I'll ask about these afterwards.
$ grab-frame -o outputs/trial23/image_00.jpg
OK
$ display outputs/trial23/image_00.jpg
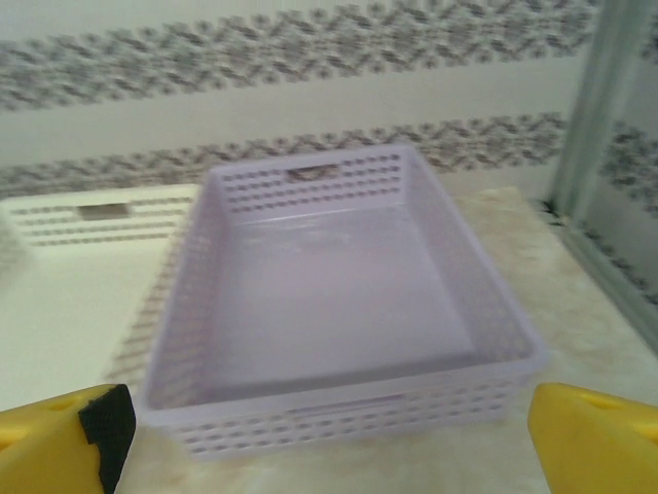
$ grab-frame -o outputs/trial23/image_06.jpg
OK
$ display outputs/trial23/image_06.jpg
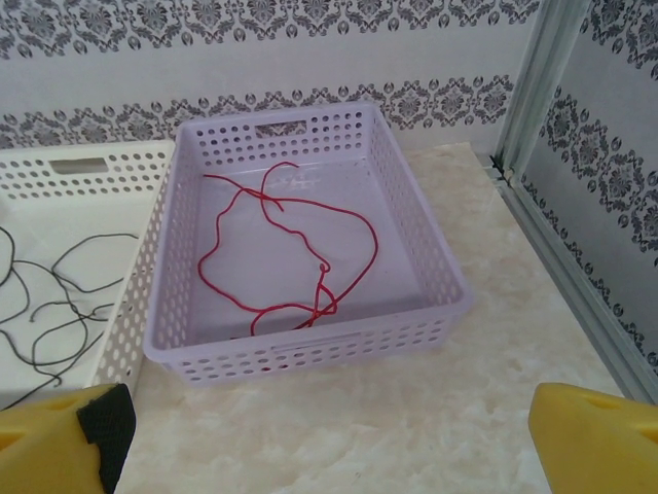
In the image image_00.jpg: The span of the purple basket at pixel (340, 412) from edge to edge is 9.9 inches.
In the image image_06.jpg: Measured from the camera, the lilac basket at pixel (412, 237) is 16.7 inches away.
